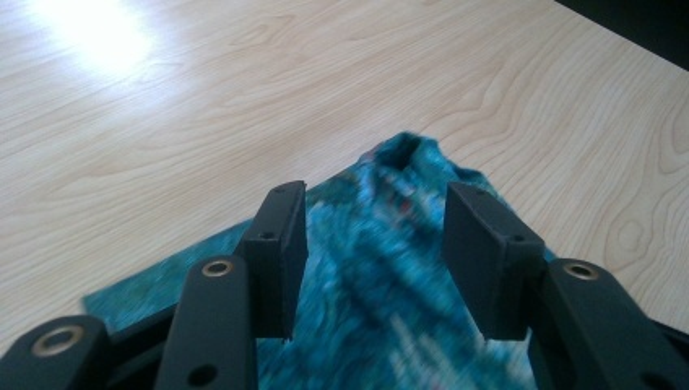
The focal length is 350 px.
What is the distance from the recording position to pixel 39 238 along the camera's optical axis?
6.66 inches

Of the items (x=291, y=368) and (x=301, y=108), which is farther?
(x=301, y=108)

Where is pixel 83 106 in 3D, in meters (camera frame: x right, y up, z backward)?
(-0.159, 0.054, -0.214)

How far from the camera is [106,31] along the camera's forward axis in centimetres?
25.2

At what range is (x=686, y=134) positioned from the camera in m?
0.254

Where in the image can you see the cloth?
[382,268]

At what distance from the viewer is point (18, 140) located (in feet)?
0.645

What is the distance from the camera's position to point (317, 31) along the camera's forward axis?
275 mm

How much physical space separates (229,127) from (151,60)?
8.4cm

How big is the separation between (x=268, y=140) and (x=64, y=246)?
0.380 ft

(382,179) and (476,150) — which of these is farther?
(476,150)

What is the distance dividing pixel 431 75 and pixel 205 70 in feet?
0.529

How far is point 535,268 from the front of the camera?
7.3 cm

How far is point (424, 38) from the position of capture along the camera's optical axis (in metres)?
0.284

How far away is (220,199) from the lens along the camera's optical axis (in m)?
0.190

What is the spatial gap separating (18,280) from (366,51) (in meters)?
0.248

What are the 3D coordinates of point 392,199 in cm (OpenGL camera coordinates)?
(2.7, -0.3, -19.2)

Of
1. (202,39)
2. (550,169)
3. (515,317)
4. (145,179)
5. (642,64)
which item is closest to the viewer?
(515,317)
